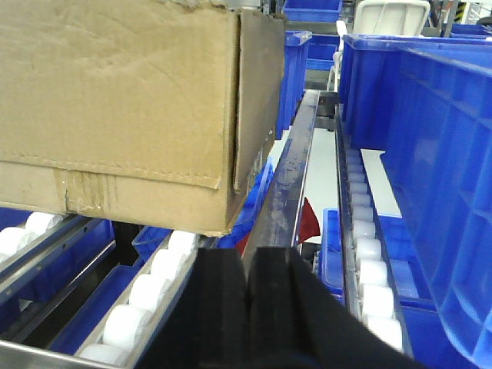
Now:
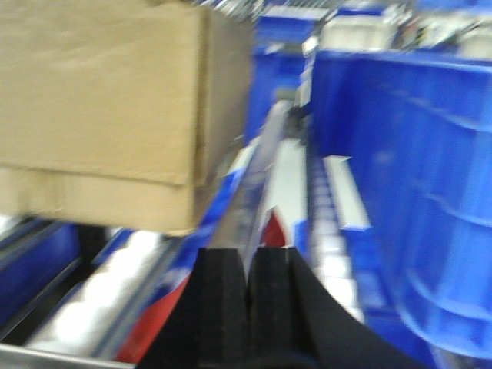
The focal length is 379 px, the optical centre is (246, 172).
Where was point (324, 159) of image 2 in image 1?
[359, 150]
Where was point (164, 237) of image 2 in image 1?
[201, 236]
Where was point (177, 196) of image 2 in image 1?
[212, 199]
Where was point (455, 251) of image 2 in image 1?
out of view
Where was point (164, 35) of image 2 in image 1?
[199, 41]
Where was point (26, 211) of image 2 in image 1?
[69, 209]
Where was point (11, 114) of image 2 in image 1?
[53, 119]
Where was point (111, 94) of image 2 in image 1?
[148, 100]
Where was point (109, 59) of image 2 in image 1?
[145, 66]
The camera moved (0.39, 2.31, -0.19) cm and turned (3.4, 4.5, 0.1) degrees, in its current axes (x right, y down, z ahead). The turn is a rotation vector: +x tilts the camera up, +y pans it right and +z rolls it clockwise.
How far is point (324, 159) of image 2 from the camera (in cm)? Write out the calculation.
Match in image 1: (359, 150)
Lens distortion: small
Without the rotation = (359, 150) rotated by (-3.4, -4.5, -0.1) degrees = (327, 173)
Parallax in y = 173 - 159 = 14 px
Pixels from centre = 173 - 172 = 1 px
Depth = (focal length * move down - pixels from centre * move ahead) / parallax = (379 * 2.31 - 1 * (-0.19)) / 14 = (875.49 - (-0.19)) / 14 = 875.68 / 14 = 62.5 cm
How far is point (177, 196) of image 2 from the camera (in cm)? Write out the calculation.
Match in image 1: (212, 199)
Lens distortion: small
Without the rotation = (212, 199) rotated by (-3.4, -4.5, -0.1) degrees = (181, 222)
Parallax in y = 222 - 196 = 26 px
Pixels from centre = 222 - 172 = 50 px
Depth = (focal length * move down - pixels from centre * move ahead) / parallax = (379 * 2.31 - 50 * (-0.19)) / 26 = (875.49 - (-9.5)) / 26 = 884.99 / 26 = 34.0 cm
